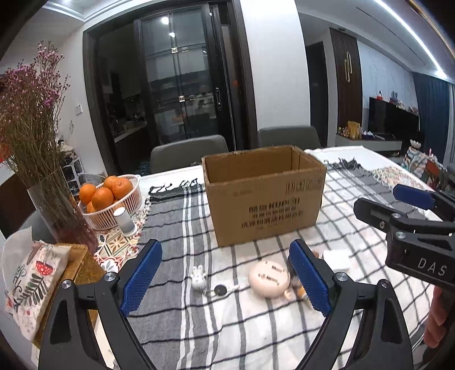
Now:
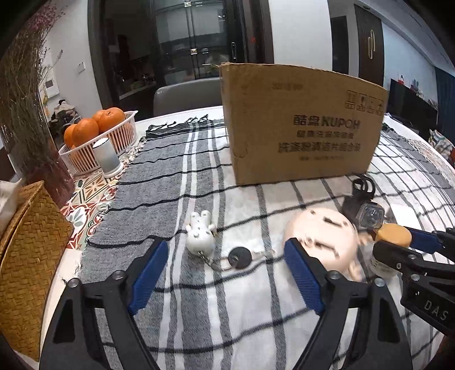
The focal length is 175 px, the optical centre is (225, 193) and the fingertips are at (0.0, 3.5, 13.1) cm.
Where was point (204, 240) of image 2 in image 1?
[201, 282]
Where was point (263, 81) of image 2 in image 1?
[227, 193]
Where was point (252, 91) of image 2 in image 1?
[222, 199]
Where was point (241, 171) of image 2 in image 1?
[219, 240]
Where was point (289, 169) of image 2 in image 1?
[251, 235]
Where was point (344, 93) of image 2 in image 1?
[284, 185]
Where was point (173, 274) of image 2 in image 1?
[185, 300]
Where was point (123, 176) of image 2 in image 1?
[141, 238]
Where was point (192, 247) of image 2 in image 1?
[195, 286]
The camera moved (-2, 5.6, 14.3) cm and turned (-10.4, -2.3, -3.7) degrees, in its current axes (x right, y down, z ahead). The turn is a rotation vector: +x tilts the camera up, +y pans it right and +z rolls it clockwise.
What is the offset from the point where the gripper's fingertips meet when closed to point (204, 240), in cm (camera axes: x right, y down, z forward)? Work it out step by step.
In image 1: (201, 282)
Lens distortion: too large to triangulate
Depth ≈ 14.7 cm
Right of the camera = (x - centre x) × depth / focal length = (204 - 225) × 14.7 / 175 = -1.8 cm
Down from the camera = (y - centre y) × depth / focal length = (240 - 193) × 14.7 / 175 = 3.9 cm
Offset = (right, down, depth) - fingertips = (-1.8, 3.9, 14.7) - (0.0, 3.5, 13.1) = (-1.8, 0.4, 1.6) cm
Would closing now pinch that exact spot? maybe
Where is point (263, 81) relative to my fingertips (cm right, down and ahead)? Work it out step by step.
In image 1: (227, 193)
Lens distortion: too large to triangulate
Depth ≈ 14.1 cm
Right of the camera ≈ 3.6 cm
Down from the camera ≈ -10.8 cm
Offset = (right, down, depth) - fingertips = (3.6, -10.8, 14.1) - (0.0, 3.5, 13.1) = (3.6, -14.3, 1.0) cm
Would closing now pinch that exact spot? no
